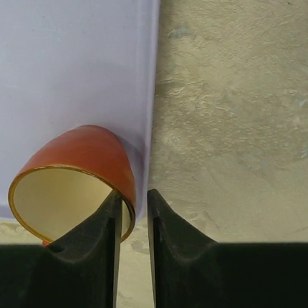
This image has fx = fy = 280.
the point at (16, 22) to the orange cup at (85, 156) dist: 0.075 m
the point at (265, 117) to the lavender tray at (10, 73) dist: 0.146 m
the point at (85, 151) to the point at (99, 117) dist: 0.036 m
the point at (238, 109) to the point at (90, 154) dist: 0.087 m
